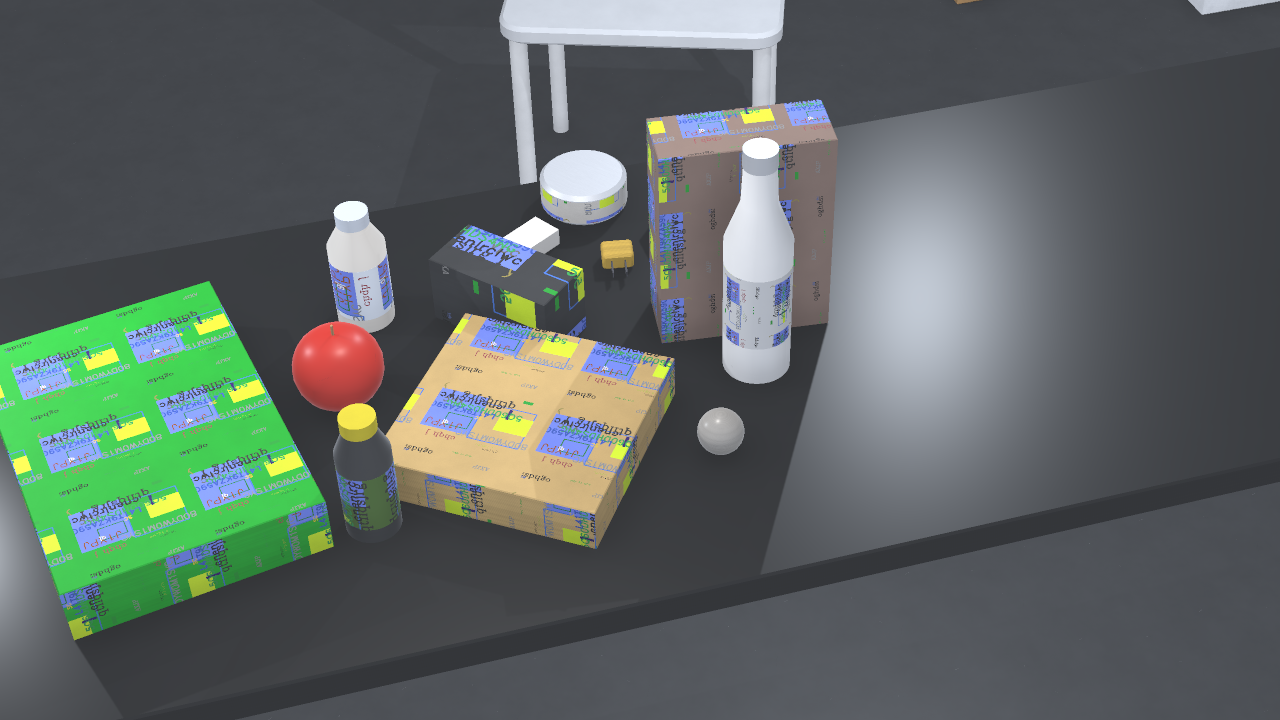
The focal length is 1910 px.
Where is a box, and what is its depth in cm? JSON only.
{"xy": [506, 284], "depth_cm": 168.8}
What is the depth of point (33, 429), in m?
1.585
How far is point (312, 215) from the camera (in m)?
3.361
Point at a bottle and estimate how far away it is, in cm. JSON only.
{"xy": [360, 269], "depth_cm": 170.1}
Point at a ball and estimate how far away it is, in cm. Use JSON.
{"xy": [720, 431], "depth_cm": 159.2}
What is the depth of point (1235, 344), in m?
1.710
